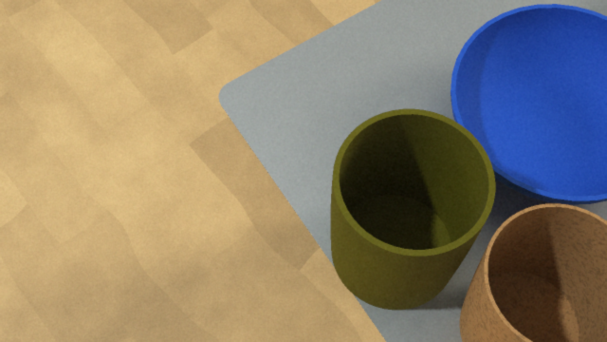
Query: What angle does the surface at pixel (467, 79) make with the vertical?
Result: 34°.
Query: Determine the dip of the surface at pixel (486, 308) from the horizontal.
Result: 89°.
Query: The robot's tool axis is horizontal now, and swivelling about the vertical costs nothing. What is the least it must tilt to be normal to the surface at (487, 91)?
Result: 58°.
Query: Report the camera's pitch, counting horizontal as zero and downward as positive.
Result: 64°.
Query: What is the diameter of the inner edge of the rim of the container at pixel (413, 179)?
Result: 3.0 inches.
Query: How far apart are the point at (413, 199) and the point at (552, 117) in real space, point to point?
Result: 4.4 inches.
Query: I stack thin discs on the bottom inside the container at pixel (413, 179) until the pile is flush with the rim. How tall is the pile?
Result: 3.8 inches.
